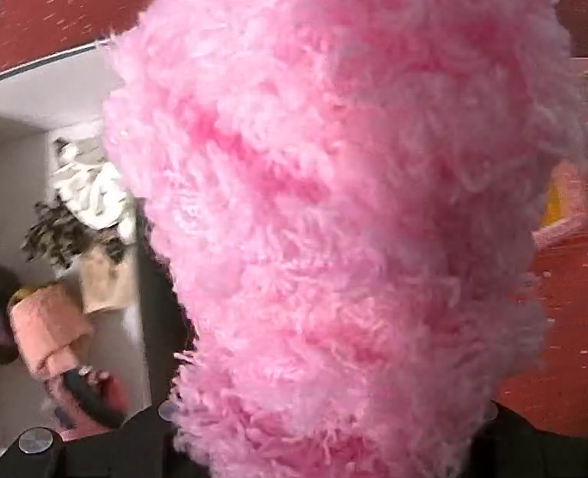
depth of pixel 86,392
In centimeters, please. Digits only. 26.4
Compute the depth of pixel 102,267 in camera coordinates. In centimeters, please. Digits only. 31.2
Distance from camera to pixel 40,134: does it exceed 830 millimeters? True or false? False
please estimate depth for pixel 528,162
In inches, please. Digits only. 2.3
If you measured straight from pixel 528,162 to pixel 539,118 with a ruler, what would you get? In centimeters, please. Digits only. 0.6
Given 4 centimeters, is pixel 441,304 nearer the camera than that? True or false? False
